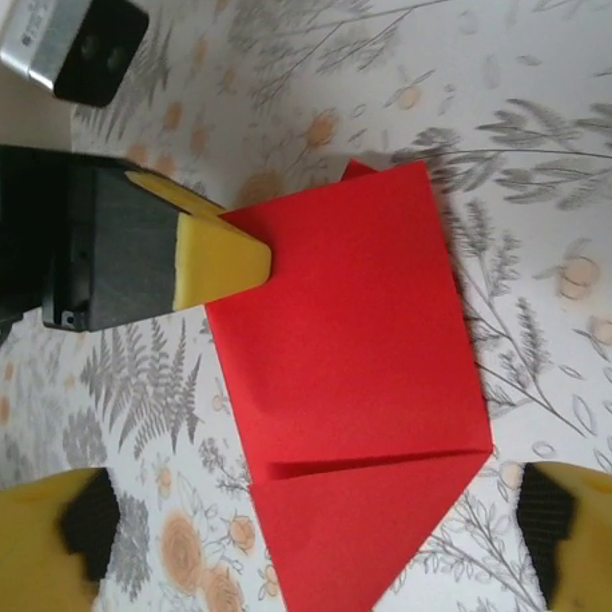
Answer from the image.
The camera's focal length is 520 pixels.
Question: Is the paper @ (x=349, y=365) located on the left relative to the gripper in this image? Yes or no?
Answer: no

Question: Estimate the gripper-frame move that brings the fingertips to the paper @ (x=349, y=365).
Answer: right by 13 mm, down by 36 mm and forward by 96 mm

